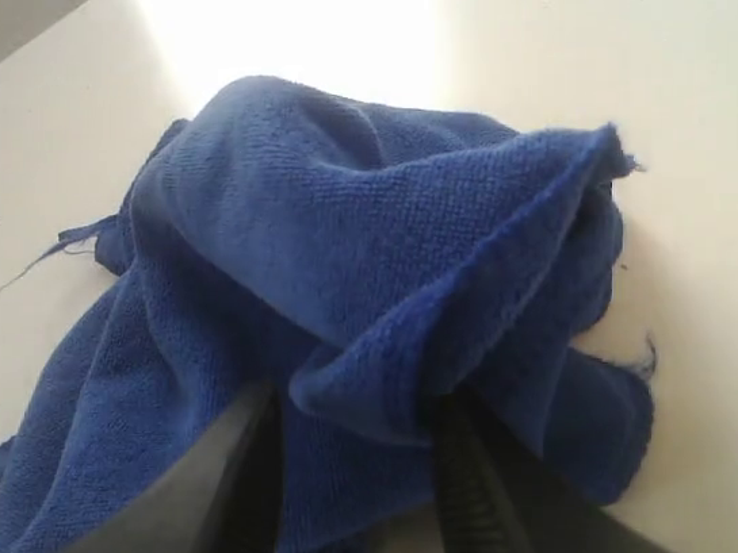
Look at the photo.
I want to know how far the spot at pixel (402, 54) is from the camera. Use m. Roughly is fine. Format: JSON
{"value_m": 0.36}
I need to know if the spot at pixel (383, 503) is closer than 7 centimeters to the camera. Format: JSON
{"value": false}
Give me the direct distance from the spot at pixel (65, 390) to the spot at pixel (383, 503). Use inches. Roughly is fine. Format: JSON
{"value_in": 4}
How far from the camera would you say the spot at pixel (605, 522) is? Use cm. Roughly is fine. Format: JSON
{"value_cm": 8}
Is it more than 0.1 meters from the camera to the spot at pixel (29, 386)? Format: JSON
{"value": true}
